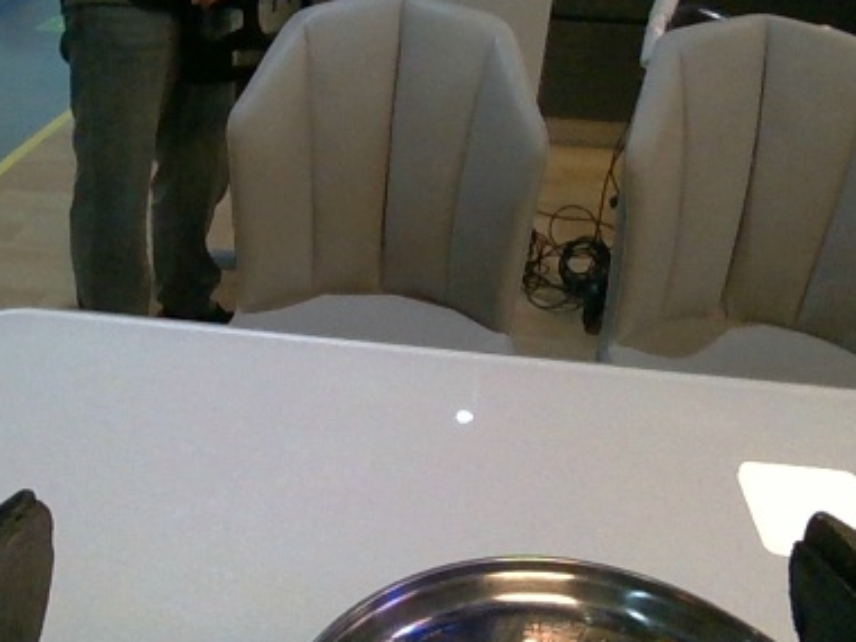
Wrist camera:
### After a 50 cm push forward along its pointing axis, is the end effector still shy of the pot at (564,582)? (yes/no)
no

### In the robot's wrist image, does the tool tip move up or down to aim at the pot at (564,582)?
down

### Is the pot at (564,582) found on the right side of the jaws from the camera's view? (yes/no)
yes

